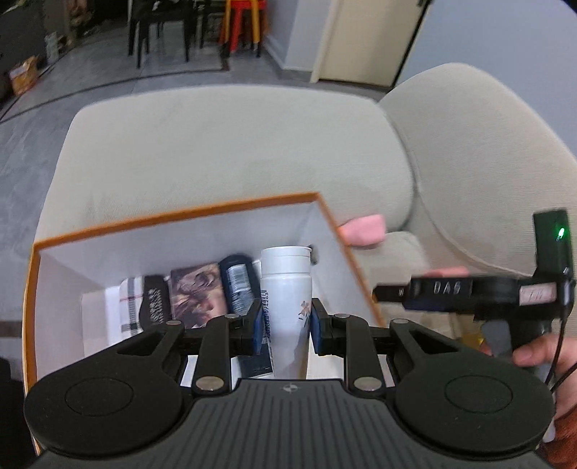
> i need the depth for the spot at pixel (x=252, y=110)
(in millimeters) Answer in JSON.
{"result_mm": 377}
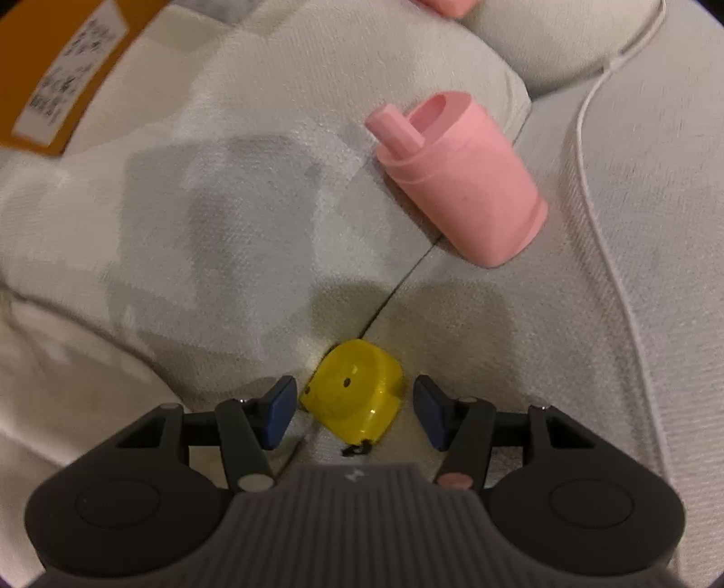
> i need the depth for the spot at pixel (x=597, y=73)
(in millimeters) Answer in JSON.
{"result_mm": 167}
